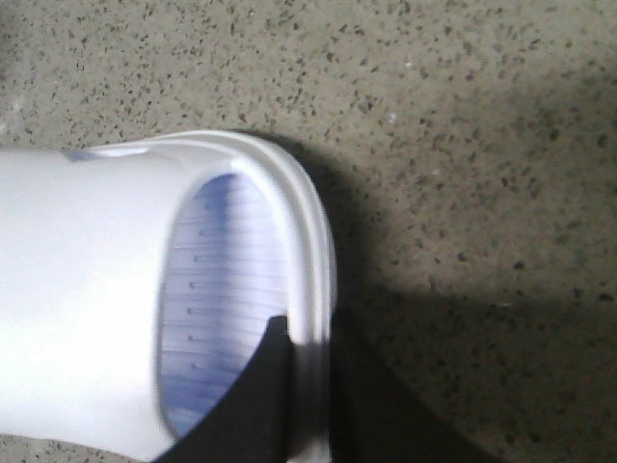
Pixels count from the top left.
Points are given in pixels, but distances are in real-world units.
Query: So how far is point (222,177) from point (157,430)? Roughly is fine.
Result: 67 mm
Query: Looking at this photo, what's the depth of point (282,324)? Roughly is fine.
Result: 107 mm
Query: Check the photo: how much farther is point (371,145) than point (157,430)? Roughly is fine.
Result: 30 mm
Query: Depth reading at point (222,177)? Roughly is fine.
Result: 135 mm
